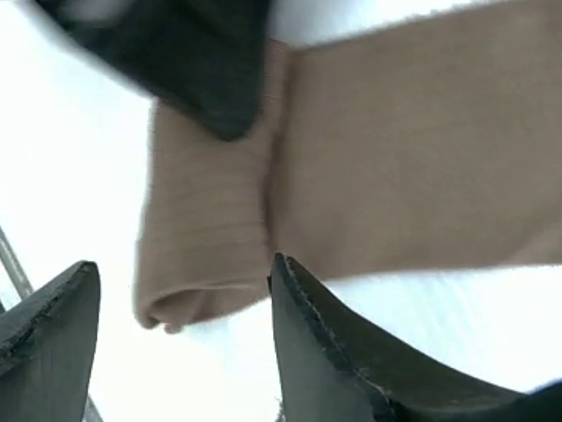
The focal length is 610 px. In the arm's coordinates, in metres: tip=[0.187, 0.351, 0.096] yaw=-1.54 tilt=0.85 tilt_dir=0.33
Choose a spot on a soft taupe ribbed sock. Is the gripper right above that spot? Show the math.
Soft taupe ribbed sock: at (516, 130)
Spot straight below the gripper: (228, 247)
Error right in the picture ≈ 0.082 m
Error up in the picture ≈ 0.033 m
Picture right, in the arm's axes = (cos(yaw), sin(yaw)) = (cos(-1.54), sin(-1.54)) = (0.031, -1.000)
Picture up, in the arm's axes = (-sin(yaw), cos(yaw)) = (1.000, 0.031)
Move = error right * picture right + error up * picture up = 0.082 * (0.031, -1.000) + 0.033 * (1.000, 0.031) = (0.036, -0.081) m
New position = tip + move = (0.187, 0.351) + (0.036, -0.081) = (0.223, 0.270) m
Distance to move = sqrt(0.036^2 + (-0.081)^2) = 0.089 m
Lined up (within 0.02 m)? 0.089 >= 0.02, so no
